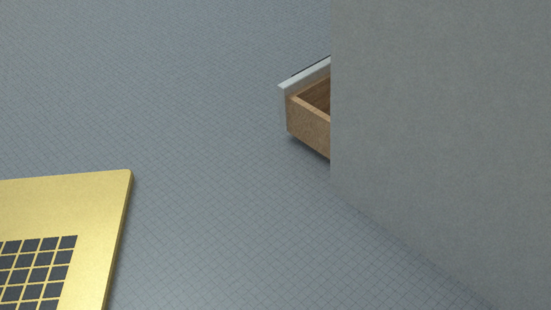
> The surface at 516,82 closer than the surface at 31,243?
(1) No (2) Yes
2
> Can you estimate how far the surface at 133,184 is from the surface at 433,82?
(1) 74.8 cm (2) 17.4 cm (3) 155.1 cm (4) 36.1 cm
4
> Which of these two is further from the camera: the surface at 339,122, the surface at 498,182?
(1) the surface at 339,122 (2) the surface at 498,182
1
